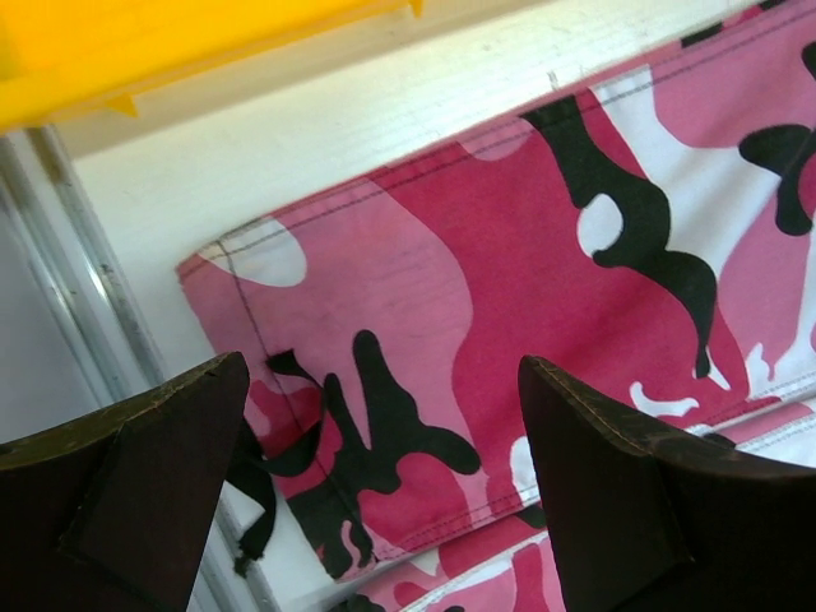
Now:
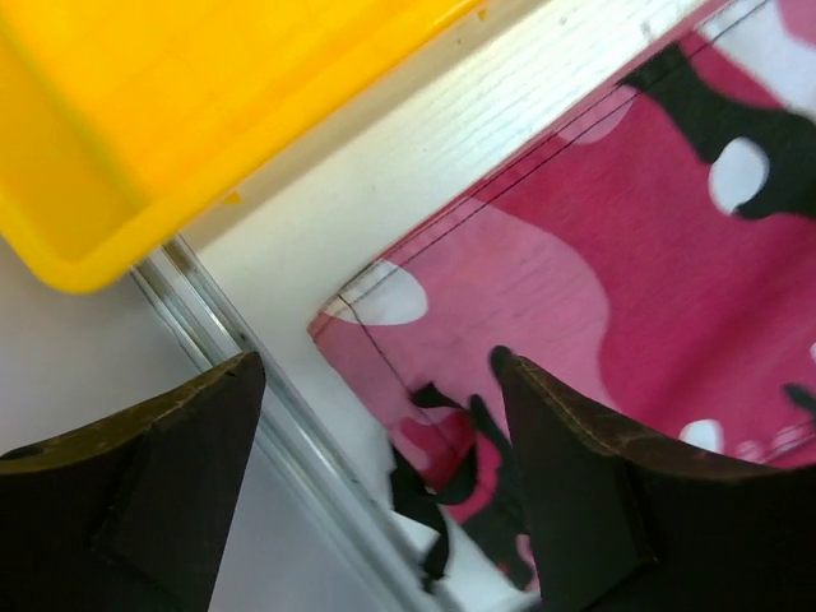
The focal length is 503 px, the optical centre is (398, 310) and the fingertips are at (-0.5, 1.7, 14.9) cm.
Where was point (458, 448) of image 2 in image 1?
[302, 422]
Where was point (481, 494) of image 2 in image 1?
[315, 473]
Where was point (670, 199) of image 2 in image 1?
[543, 230]
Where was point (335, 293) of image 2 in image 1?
[215, 239]
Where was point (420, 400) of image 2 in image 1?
[276, 366]
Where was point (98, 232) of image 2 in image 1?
out of view
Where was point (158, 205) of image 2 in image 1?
[33, 79]
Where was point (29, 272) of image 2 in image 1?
out of view
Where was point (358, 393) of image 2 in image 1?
[214, 344]
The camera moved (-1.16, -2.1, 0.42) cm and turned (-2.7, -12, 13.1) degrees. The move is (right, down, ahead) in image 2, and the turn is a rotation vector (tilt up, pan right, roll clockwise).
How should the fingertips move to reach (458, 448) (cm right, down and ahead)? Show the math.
Match in image 1: (302, 422)
Lens distortion: small
With the camera's turn undone = (302, 422) rotated by (2.7, 12, -13.1) degrees = (432, 403)
Disparity in y = 403 - 448 = -45 px
Pixels from centre = 403 - 310 = 93 px
Depth = (focal length * move down - pixels from centre * move ahead) / disparity = (503 * (-2.1) - 93 * 0.42) / (-45) = (-1056.3 - 39.06) / (-45) = -1095.36 / (-45) = 24.3 cm
Right of the camera = (x - centre x) * depth / focal length = (458 - 398) * 24.3 / 503 = 2.9 cm
Down from the camera = (y - centre y) * depth / focal length = (448 - 310) * 24.3 / 503 = 6.7 cm
Offset = (right, down, depth) - fingertips = (2.9, 6.7, 24.3) - (-0.5, 1.7, 14.9) = (3.4, 5.0, 9.4) cm
Between the fingers? no
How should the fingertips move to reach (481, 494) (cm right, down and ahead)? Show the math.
Match in image 1: (315, 473)
Lens distortion: small
With the camera's turn undone = (315, 473) rotated by (2.7, 12, -13.1) degrees = (456, 449)
Disparity in y = 449 - 494 = -45 px
Pixels from centre = 449 - 310 = 139 px
Depth = (focal length * move down - pixels from centre * move ahead) / disparity = (503 * (-2.1) - 139 * 0.42) / (-45) = (-1056.3 - 58.38) / (-45) = -1114.68 / (-45) = 24.8 cm
Right of the camera = (x - centre x) * depth / focal length = (481 - 398) * 24.8 / 503 = 4.1 cm
Down from the camera = (y - centre y) * depth / focal length = (494 - 310) * 24.8 / 503 = 9.1 cm
Offset = (right, down, depth) - fingertips = (4.1, 9.1, 24.8) - (-0.5, 1.7, 14.9) = (4.6, 7.4, 9.9) cm
Between the fingers? no
